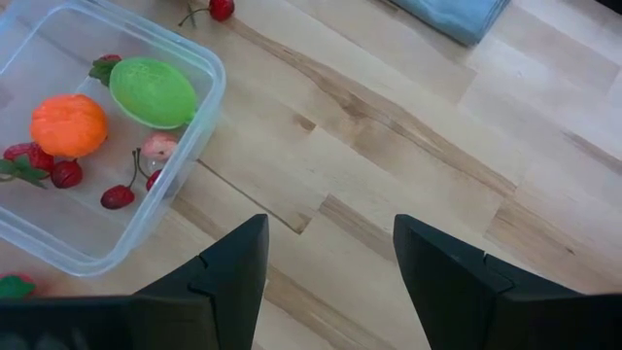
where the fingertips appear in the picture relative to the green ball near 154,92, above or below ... Below
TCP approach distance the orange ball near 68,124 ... 5 inches
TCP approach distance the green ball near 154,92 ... 6 inches
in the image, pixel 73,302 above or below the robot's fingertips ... Below
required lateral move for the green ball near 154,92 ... Left
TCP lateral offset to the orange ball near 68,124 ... Left: 8 inches
